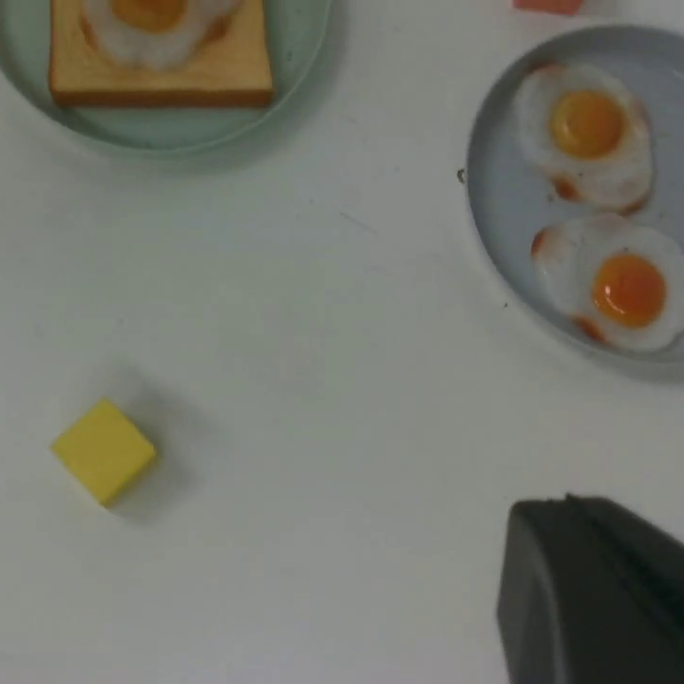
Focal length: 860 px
<question>Claim one: the yellow cube at pixel (104, 449) sits left of the fried egg at pixel (618, 276). Claim two: the yellow cube at pixel (104, 449) sits right of the fried egg at pixel (618, 276). Which claim is false, the first claim or the second claim?</question>
<answer>the second claim</answer>
<question>Would a computed width ratio of the fried egg at pixel (618, 276) over the yellow cube at pixel (104, 449) below one be a mistake?</question>
<answer>yes</answer>
<question>Would the yellow cube at pixel (104, 449) slide through a gap that the fried egg at pixel (618, 276) only barely fits through?</question>
<answer>yes</answer>
<question>If a printer prints this photo starting from its bottom edge, which of the fried egg at pixel (618, 276) or the top egg at pixel (150, 31) gets printed first?</question>
<answer>the fried egg</answer>
<question>Does hugging the right side of the frame give more or less clearance from the top egg at pixel (150, 31) than hugging the left side?</question>
<answer>more</answer>
<question>Copying the photo's arrangement of the yellow cube at pixel (104, 449) and the fried egg at pixel (618, 276) onto a shelf, which side would the yellow cube at pixel (104, 449) occupy, left or right?</question>
<answer>left</answer>
